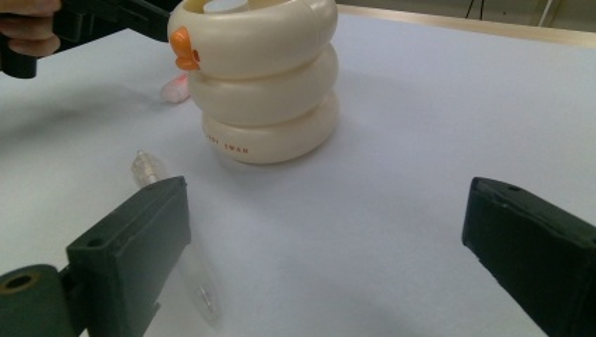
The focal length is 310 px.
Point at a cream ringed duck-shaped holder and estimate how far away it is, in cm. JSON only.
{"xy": [260, 77], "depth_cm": 16.8}
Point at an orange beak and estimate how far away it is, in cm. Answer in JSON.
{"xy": [182, 48], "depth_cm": 15.8}
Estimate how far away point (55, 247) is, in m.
0.181
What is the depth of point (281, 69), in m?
0.165
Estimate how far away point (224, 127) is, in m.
0.195
